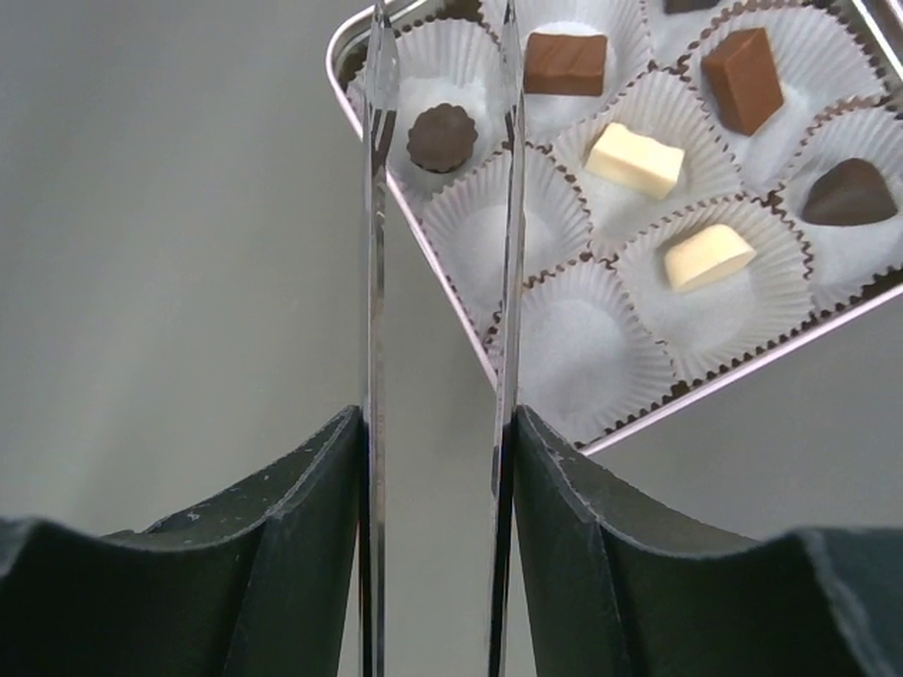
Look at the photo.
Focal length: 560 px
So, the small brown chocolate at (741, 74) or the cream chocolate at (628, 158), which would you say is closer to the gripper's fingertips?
cream chocolate
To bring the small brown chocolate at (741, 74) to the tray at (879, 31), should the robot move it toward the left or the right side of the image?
right
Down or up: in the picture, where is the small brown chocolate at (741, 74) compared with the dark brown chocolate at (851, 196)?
up
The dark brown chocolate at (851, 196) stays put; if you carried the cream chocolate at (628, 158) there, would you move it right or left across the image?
right
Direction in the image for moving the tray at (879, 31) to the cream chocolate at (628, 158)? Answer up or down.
down
